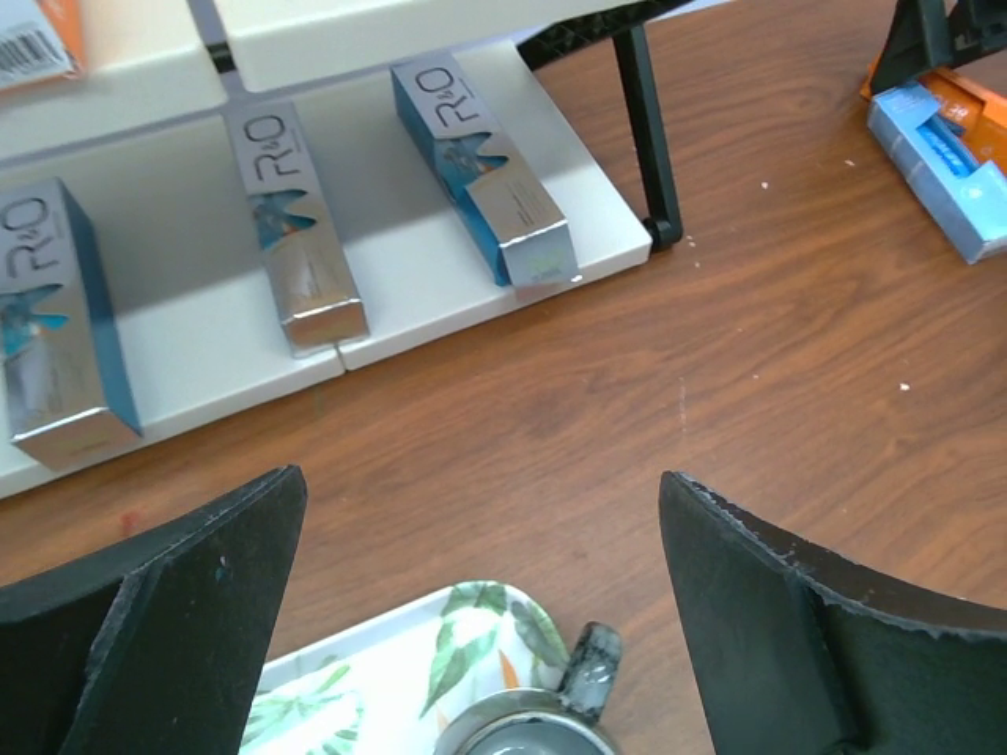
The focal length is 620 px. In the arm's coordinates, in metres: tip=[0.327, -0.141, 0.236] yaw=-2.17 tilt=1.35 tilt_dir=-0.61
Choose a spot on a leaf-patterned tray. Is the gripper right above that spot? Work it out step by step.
Leaf-patterned tray: pixel (379, 688)
Where the gripper would land: (488, 616)
Error right in the image ≈ -0.056 m
Error up in the image ≈ -0.036 m
Image right, in the arm's axes = (cos(yaw), sin(yaw)) = (cos(-2.17), sin(-2.17)) = (-0.564, -0.826)
Image up, in the arm's axes = (-sin(yaw), cos(yaw)) = (0.826, -0.564)
Move = error right * image right + error up * image up = -0.056 * (-0.564, -0.826) + (-0.036) * (0.826, -0.564) = (0.002, 0.067) m
New position = tip + move = (0.327, -0.141) + (0.002, 0.067) = (0.329, -0.074) m
Length of the move = sqrt(0.002^2 + 0.067^2) = 0.067 m
Lined up (within 0.02 m)? 0.067 >= 0.02, so no
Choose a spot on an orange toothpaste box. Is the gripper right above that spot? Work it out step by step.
Orange toothpaste box: pixel (25, 51)
Where the gripper would land: (488, 616)
Error right in the image ≈ -0.131 m
Error up in the image ≈ 0.118 m
Image right, in the arm's axes = (cos(yaw), sin(yaw)) = (cos(-2.17), sin(-2.17)) = (-0.564, -0.826)
Image up, in the arm's axes = (-sin(yaw), cos(yaw)) = (0.826, -0.564)
Move = error right * image right + error up * image up = -0.131 * (-0.564, -0.826) + 0.118 * (0.826, -0.564) = (0.171, 0.042) m
New position = tip + move = (0.327, -0.141) + (0.171, 0.042) = (0.498, -0.099) m
Length of the move = sqrt(0.171^2 + 0.042^2) = 0.176 m
Lined up (within 0.02 m)? 0.176 >= 0.02, so no
